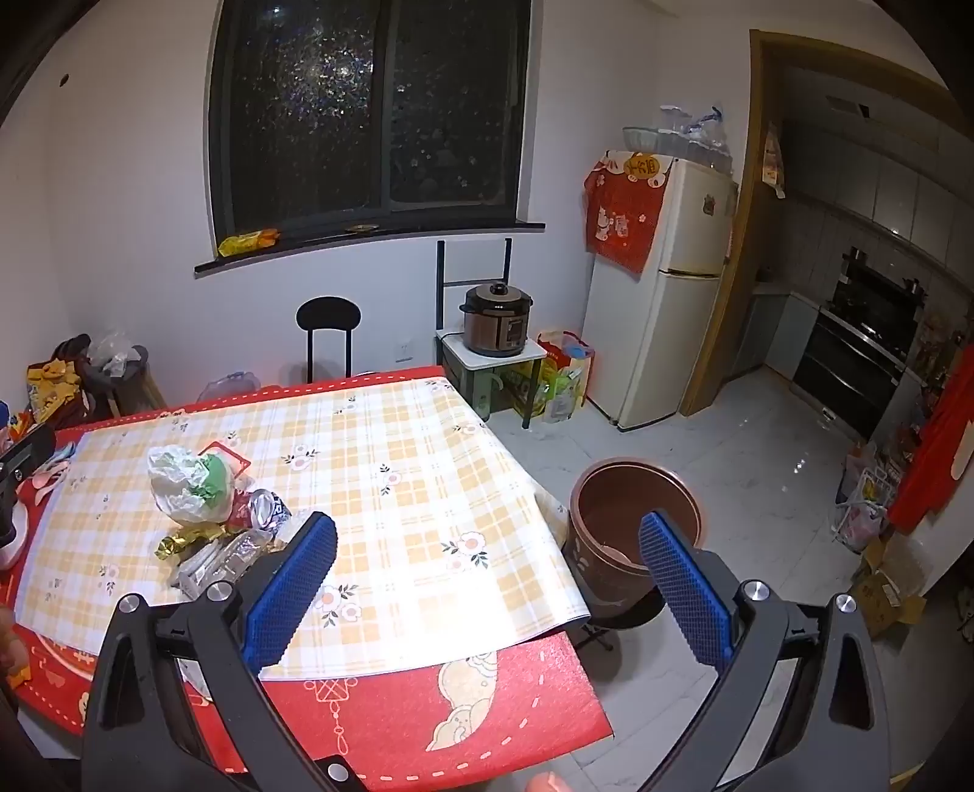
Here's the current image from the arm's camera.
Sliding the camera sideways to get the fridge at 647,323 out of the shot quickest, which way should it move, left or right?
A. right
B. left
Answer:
B
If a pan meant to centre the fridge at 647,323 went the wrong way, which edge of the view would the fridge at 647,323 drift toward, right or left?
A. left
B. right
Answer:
B
